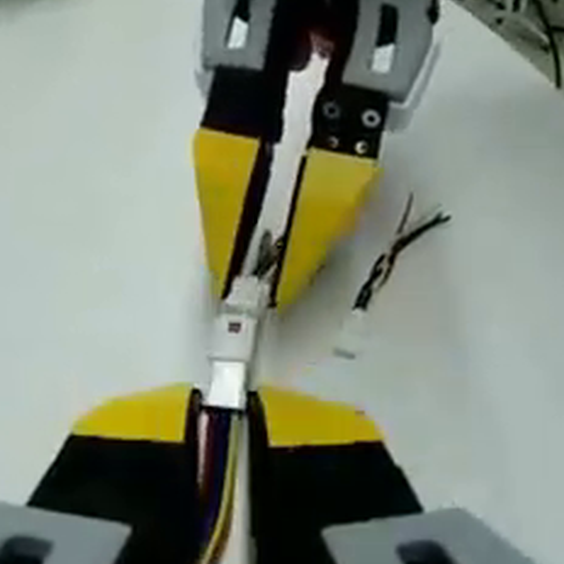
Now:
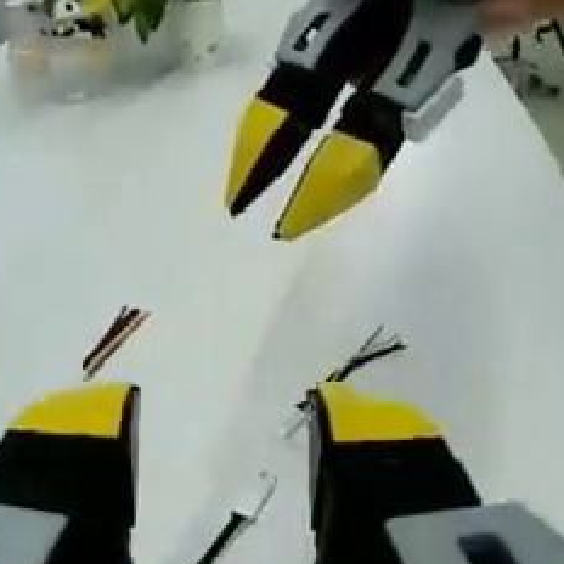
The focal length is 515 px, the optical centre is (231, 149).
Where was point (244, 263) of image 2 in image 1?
hidden
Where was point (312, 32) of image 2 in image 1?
moved
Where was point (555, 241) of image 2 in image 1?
[544, 115]
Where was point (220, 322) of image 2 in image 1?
[195, 222]
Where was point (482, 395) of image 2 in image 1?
[550, 268]
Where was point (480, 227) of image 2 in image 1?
[461, 102]
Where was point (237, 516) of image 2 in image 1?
hidden
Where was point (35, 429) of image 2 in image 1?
on the gripper
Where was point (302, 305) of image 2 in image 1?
hidden
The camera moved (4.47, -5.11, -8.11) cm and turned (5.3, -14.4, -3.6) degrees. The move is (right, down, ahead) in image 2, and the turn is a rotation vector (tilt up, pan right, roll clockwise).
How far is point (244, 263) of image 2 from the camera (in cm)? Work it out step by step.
Match in image 1: hidden, so can't triangulate
Depth ≈ 35.2 cm
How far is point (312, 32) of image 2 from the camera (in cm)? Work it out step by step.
Match in image 1: it moved, so can't triangulate
Depth ≈ 23.0 cm
